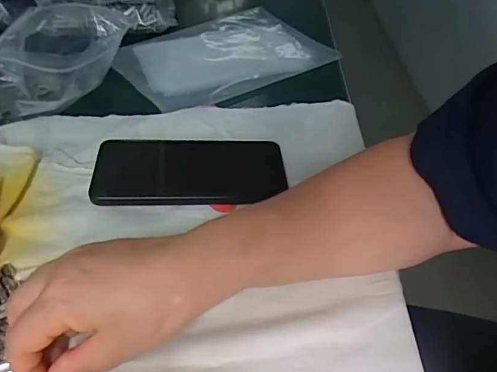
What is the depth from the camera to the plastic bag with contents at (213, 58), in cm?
56.7
